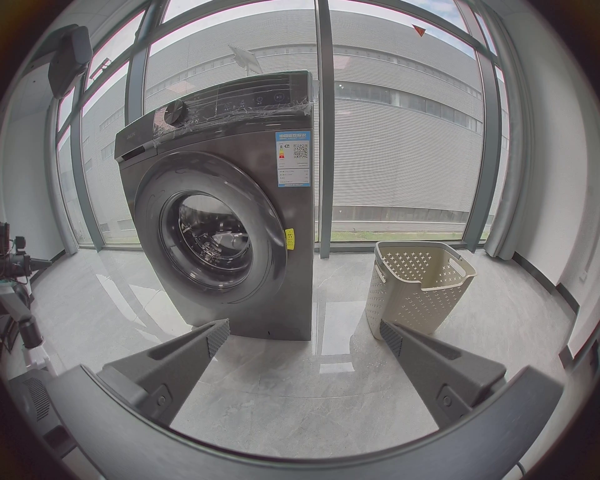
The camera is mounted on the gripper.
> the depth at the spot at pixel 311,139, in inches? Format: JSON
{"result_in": 11.1}
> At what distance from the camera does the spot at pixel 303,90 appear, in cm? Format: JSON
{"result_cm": 23.4}
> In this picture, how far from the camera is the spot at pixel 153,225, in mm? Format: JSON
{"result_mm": 392}
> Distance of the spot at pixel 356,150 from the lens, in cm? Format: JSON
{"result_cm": 93.9}
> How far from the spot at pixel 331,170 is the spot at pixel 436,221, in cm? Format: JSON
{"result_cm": 104.5}
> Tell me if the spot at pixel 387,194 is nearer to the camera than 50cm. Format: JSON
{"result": false}
